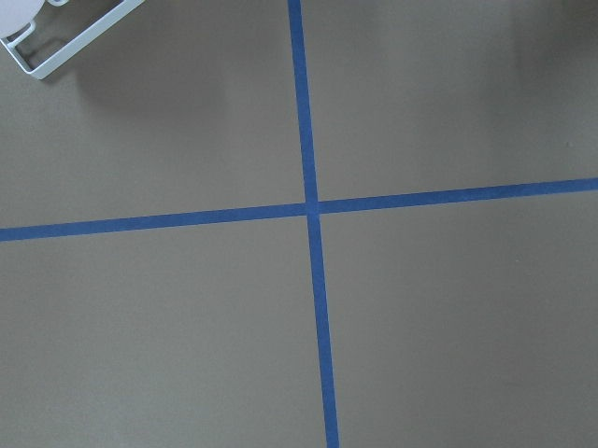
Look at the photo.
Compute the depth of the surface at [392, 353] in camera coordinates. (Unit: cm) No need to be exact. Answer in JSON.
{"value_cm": 34}

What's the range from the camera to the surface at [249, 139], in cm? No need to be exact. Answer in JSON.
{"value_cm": 34}

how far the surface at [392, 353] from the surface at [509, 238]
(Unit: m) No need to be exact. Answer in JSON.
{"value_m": 0.13}

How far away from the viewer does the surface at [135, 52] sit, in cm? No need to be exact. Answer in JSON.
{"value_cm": 34}

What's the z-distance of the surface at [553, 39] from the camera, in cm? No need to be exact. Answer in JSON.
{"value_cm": 34}

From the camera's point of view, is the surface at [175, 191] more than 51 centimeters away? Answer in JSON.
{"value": false}

